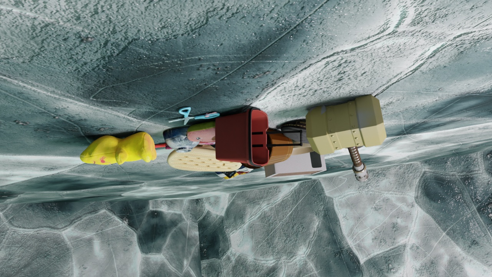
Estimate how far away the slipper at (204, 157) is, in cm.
122.9
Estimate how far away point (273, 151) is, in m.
1.046
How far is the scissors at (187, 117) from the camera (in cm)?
88.6
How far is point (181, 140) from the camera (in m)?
1.010
